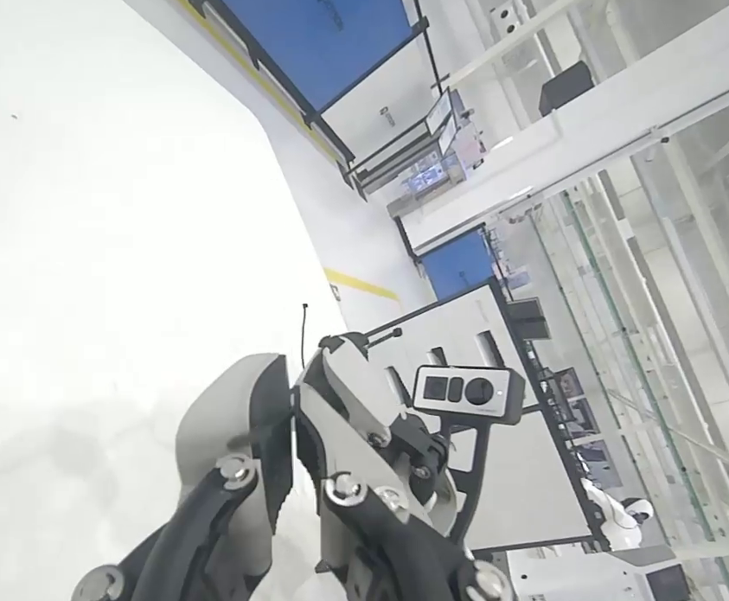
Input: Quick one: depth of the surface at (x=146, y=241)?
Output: roughly 287 mm
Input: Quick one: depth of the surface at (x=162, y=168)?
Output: roughly 350 mm
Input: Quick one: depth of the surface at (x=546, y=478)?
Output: roughly 939 mm
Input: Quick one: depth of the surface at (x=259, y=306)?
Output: roughly 397 mm
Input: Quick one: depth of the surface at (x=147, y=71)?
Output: roughly 395 mm
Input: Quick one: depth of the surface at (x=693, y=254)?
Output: roughly 4552 mm
